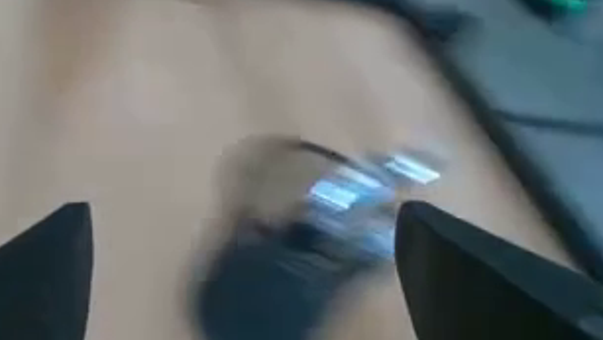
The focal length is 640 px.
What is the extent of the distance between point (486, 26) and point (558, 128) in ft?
2.683

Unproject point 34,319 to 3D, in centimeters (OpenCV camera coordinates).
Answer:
(-3.0, 1.7, 6.9)

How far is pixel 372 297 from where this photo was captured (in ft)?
1.509

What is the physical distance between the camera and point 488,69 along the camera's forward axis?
126.72 inches

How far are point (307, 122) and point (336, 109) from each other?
0.158ft

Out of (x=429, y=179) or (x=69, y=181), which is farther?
(x=429, y=179)

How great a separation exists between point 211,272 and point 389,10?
57.0cm

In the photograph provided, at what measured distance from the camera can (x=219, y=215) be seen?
0.455 meters

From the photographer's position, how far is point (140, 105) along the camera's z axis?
1.677 ft

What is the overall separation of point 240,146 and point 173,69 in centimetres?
10.4

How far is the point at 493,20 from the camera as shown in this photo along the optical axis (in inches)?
146.04

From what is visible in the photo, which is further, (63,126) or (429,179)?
(429,179)

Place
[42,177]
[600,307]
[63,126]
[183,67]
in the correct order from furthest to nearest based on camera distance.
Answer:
[183,67] > [63,126] > [42,177] > [600,307]

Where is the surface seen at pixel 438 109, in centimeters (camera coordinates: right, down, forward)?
(13.8, -6.5, 69.9)

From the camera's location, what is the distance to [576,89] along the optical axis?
11.206 ft

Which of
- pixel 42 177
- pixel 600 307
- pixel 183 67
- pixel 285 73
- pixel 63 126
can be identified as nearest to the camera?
pixel 600 307

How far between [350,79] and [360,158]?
0.423ft

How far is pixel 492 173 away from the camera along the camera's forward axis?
64.2 centimetres

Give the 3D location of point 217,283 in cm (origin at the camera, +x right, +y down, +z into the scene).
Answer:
(-4.7, 6.1, 34.5)

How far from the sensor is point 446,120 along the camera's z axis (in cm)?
68.8

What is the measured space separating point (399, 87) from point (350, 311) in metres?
0.327

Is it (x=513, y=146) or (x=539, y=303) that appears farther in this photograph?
(x=513, y=146)

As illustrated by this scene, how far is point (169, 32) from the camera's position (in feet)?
2.005
